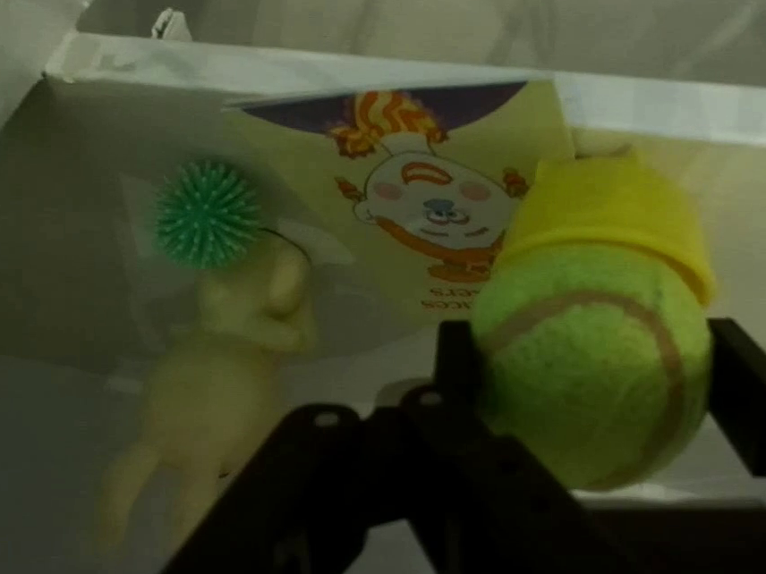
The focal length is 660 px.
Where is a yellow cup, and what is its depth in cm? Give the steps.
Pixel: (599, 200)
Edge pixels: (521, 203), (703, 234)
Size in pixels = sqrt((703 - 521)**2 + (234 - 203)**2) = 185 px
True size ~ 4.9 cm
Depth = focal length * true size / size in pixels = 660 * 4.9 / 185 = 17.5 cm
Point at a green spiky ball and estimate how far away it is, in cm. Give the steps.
Pixel: (209, 205)
Edge pixels: (207, 161), (207, 268)
Size in pixels = 268 - 161 = 107 px
True size ~ 3.8 cm
Depth = focal length * true size / size in pixels = 660 * 3.8 / 107 = 23.4 cm
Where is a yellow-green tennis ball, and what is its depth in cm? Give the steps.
Pixel: (587, 316)
Edge pixels: (582, 243), (606, 488)
Size in pixels = sqrt((606 - 582)**2 + (488 - 243)**2) = 246 px
True size ~ 5.8 cm
Depth = focal length * true size / size in pixels = 660 * 5.8 / 246 = 15.6 cm
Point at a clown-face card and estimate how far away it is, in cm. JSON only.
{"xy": [408, 162], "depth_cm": 20.3}
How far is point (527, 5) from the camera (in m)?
0.47
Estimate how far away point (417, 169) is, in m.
0.20
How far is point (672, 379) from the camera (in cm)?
14.6
